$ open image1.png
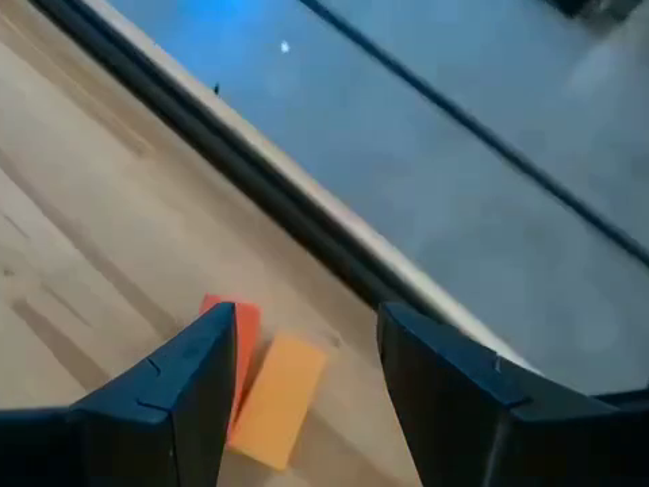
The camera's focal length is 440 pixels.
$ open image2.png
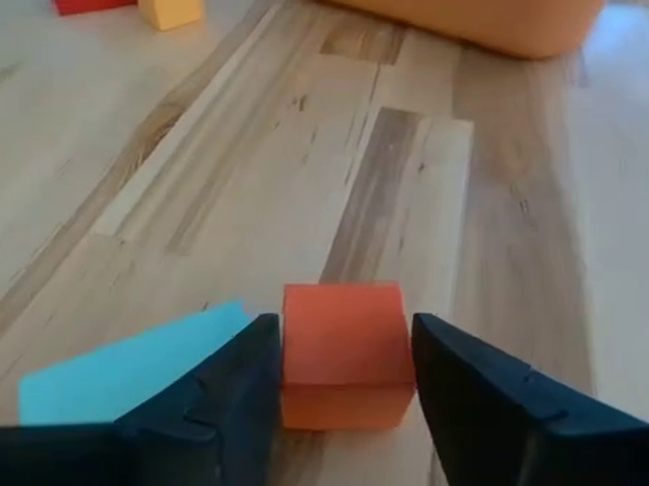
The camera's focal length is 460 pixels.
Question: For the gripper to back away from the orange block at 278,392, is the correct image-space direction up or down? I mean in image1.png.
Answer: up

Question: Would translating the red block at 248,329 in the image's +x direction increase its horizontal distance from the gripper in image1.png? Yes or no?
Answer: No

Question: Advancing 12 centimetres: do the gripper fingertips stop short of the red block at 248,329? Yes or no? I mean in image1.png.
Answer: No

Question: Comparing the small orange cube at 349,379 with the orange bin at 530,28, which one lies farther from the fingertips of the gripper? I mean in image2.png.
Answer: orange bin

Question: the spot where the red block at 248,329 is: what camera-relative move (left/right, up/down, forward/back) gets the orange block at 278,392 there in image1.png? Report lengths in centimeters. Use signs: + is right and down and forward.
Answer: (-1.4, -3.2, -0.2)

